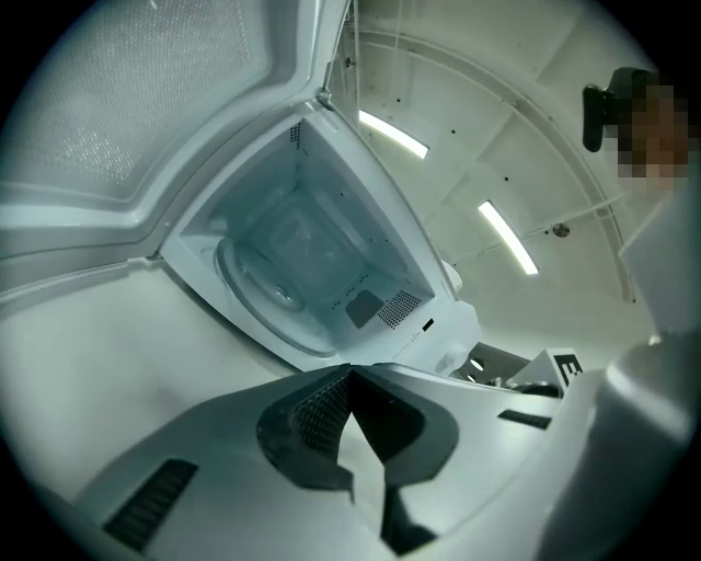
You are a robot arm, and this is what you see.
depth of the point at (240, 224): 0.281 m
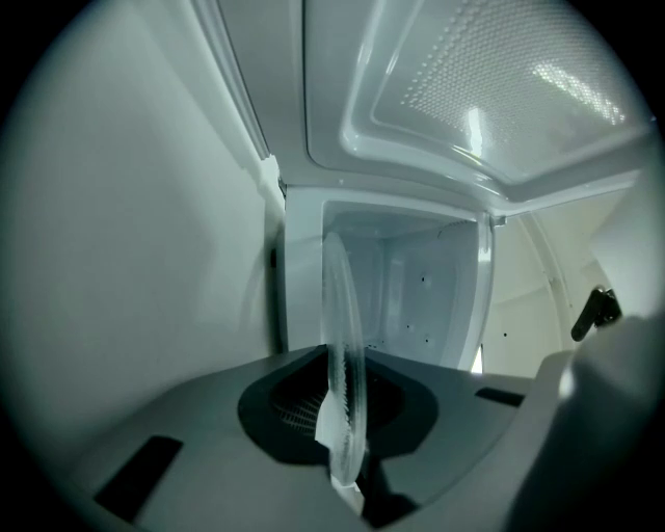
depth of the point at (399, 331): 0.336 m
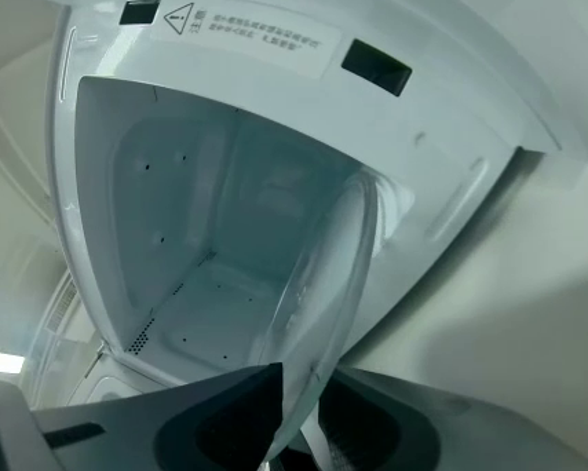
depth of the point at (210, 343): 0.262 m
